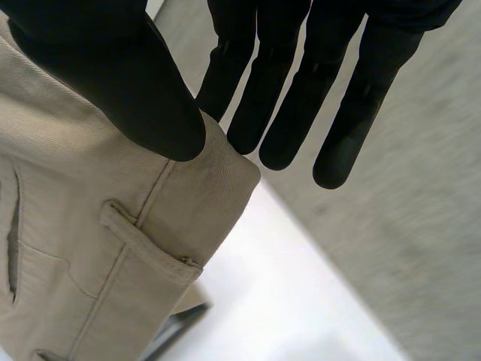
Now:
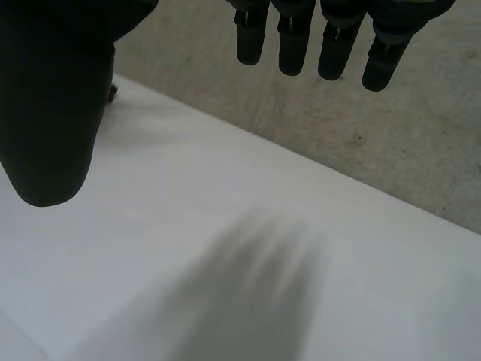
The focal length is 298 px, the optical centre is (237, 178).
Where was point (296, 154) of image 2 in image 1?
[273, 198]
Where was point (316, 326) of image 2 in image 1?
[209, 323]
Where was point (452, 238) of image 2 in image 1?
[347, 311]
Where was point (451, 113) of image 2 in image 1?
[392, 223]
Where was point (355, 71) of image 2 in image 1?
hidden
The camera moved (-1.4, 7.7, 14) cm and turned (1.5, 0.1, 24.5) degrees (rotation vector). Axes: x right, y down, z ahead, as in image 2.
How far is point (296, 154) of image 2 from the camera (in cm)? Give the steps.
In image 1: (273, 198)
Lens distortion: small
With the camera's turn undone = (273, 198) rotated by (-1.5, -0.1, -24.5) degrees = (279, 189)
Disparity in y = 189 - 154 = 35 px
Pixels from centre = 189 - 178 = 11 px
Depth = (focal length * move down - pixels from centre * move ahead) / disparity = (298 * 7.7 - 11 * 14) / 35 = (2294.6 - 154) / 35 = 2140.6 / 35 = 61.2 cm
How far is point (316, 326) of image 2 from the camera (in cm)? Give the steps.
In image 1: (209, 323)
Lens distortion: small
With the camera's turn undone = (209, 323) rotated by (-1.5, -0.1, -24.5) degrees = (273, 331)
Disparity in x = 273 - 316 = -43 px
Pixels from centre = 273 - 237 = 36 px
Depth = (focal length * move right - pixels from centre * move ahead) / disparity = (298 * (-1.4) - 36 * 14) / (-43) = (-417.2 - 504) / (-43) = -921.2 / (-43) = 21.4 cm
